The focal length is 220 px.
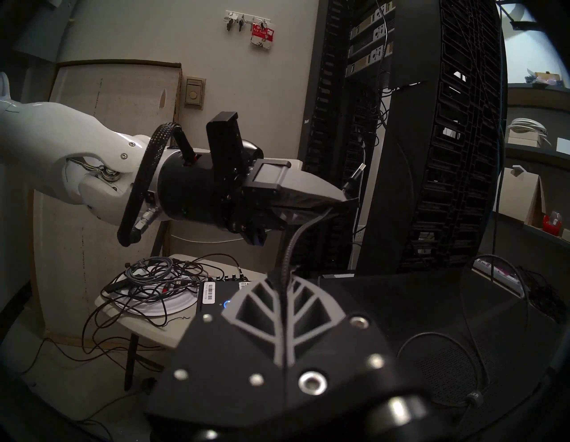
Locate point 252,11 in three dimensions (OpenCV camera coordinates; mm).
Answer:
(-139, -975, 882)

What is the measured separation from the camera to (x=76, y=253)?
2.485 ft

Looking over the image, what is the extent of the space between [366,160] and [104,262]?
131.7 cm

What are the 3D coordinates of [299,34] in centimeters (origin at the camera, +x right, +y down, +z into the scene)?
(8.5, -89.8, 96.4)

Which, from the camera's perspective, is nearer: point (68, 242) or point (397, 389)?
point (397, 389)

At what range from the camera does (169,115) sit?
32.65 inches

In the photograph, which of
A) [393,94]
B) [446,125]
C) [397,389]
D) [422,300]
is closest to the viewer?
[397,389]

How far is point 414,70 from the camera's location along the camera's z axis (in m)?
0.403

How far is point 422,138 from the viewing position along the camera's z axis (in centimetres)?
40.0

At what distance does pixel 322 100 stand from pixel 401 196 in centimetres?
72.9

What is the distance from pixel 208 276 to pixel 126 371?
505 millimetres

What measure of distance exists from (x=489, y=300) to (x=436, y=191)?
0.807 ft

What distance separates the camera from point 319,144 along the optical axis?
1.029m

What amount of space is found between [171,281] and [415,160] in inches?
27.12

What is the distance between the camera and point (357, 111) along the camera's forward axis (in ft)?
3.305

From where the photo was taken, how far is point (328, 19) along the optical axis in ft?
2.835

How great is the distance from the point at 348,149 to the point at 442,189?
669 millimetres

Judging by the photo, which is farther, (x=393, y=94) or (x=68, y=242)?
(x=68, y=242)

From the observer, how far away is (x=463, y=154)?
1.387ft

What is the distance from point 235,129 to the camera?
0.517 feet

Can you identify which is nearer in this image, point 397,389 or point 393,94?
point 397,389

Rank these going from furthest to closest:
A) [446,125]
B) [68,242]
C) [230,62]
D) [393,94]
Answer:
[230,62] > [68,242] > [393,94] > [446,125]

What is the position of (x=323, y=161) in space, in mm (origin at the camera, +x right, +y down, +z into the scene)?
(203, -269, 1057)
